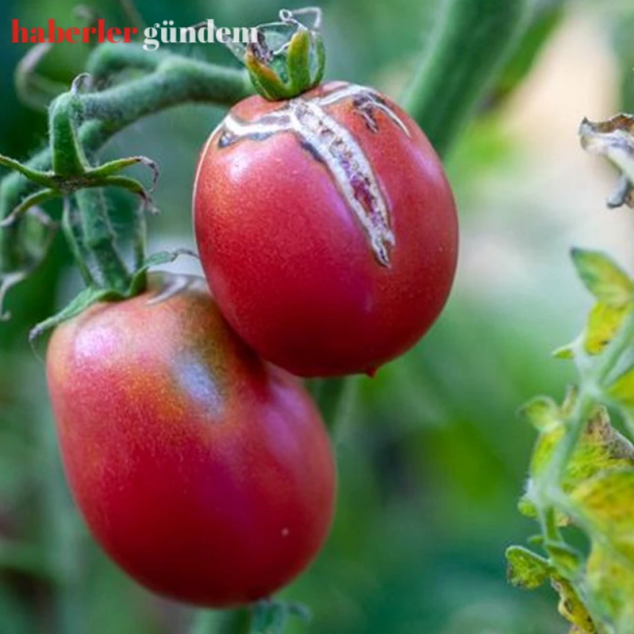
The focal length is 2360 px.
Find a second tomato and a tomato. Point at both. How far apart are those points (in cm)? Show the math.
Second tomato: at (325, 228), depth ≈ 48.0 cm
Tomato: at (189, 446), depth ≈ 51.7 cm
Offset across the image ≈ 5.6 cm
Depth offset = 51.7 − 48.0 = 3.7 cm
Straight-line distance = √(offset across the image² + depth offset²) = √(5.6² + 3.7²) = 6.7 cm
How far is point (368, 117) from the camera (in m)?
0.49
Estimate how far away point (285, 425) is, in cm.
53.2
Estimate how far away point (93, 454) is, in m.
0.52
